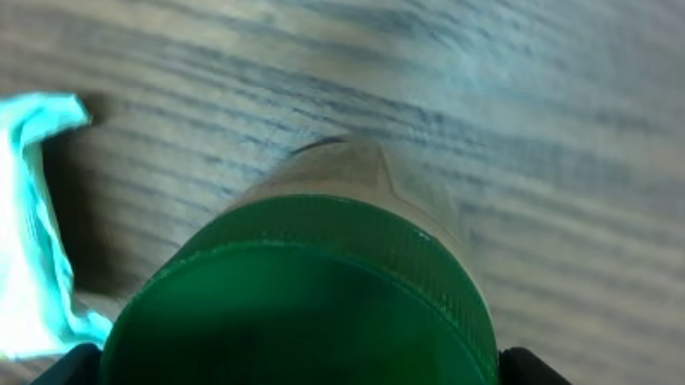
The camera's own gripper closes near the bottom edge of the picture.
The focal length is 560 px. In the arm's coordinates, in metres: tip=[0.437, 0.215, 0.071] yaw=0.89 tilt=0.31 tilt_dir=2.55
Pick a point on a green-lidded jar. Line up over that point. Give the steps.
Green-lidded jar: at (298, 363)
Going straight down, the gripper lands at: (317, 379)
Error right in the image ≈ -0.003 m
Error up in the image ≈ 0.015 m
Image right, in the arm's axes = (cos(yaw), sin(yaw)) = (cos(0.89), sin(0.89)) = (0.629, 0.777)
Image up, in the arm's axes = (-sin(yaw), cos(yaw)) = (-0.777, 0.629)
Move = error right × image right + error up × image up = -0.003 × (0.629, 0.777) + 0.015 × (-0.777, 0.629) = (-0.014, 0.007) m
New position = tip + move = (0.437, 0.215) + (-0.014, 0.007) = (0.423, 0.222) m
Length of the move = √((-0.014)² + 0.007²) = 0.016 m
Lined up before the move (within 0.02 m)? 0.016 < 0.02, so yes
